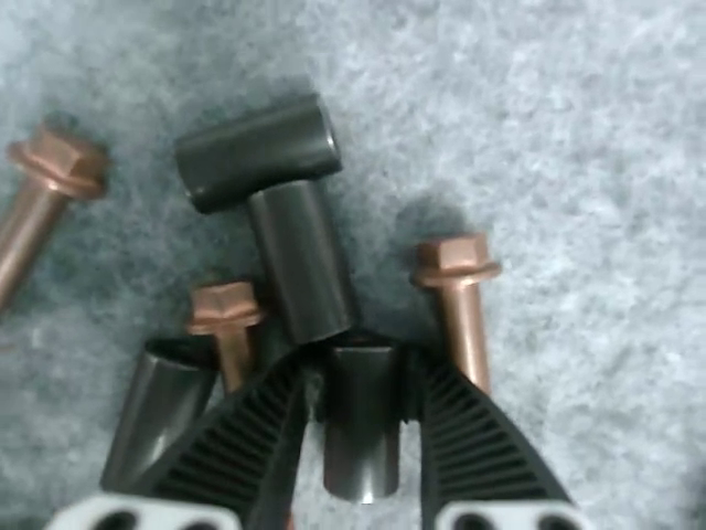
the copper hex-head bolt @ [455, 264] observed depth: 10.6 centimetres
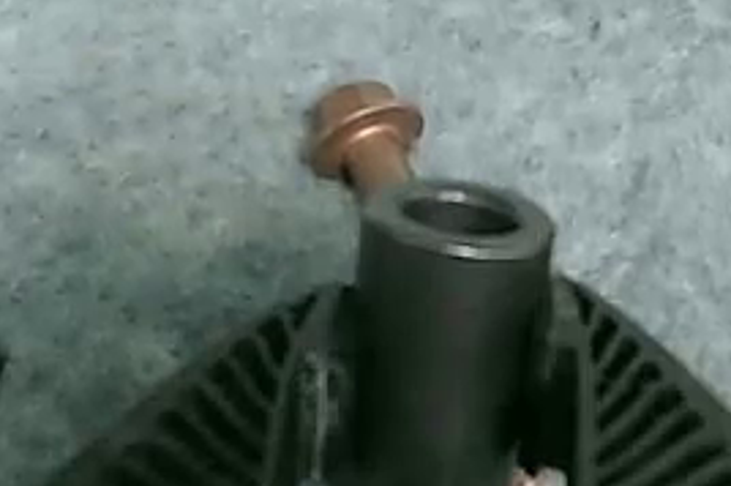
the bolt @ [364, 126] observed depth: 20.5 centimetres
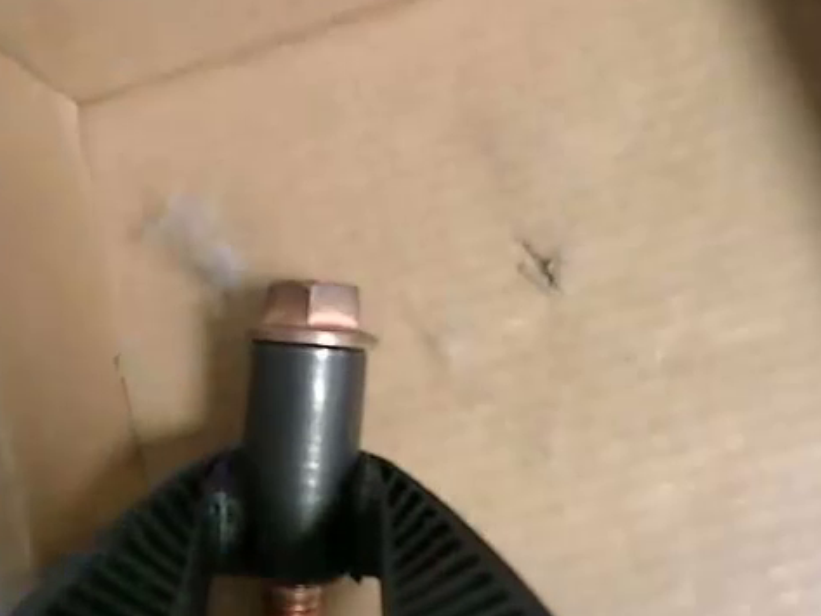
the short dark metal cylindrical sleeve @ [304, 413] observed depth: 11.3 centimetres
